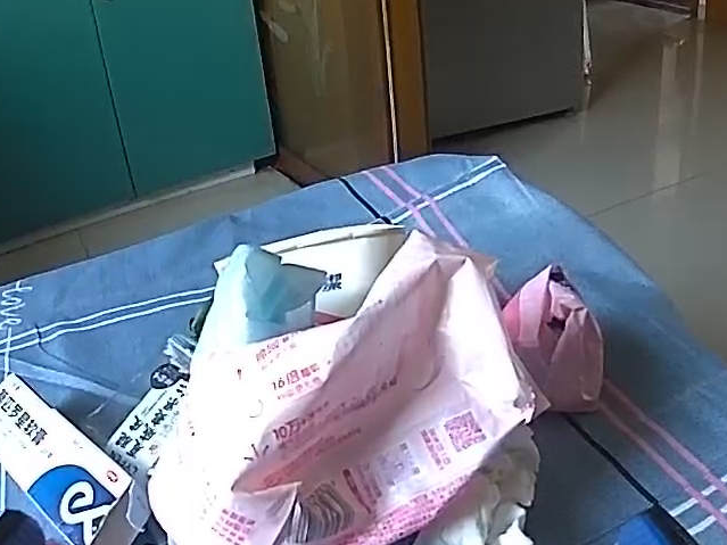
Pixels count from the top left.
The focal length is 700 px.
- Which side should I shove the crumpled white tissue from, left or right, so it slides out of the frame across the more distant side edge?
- Right.
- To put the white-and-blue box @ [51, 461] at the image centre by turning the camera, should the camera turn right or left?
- Left.
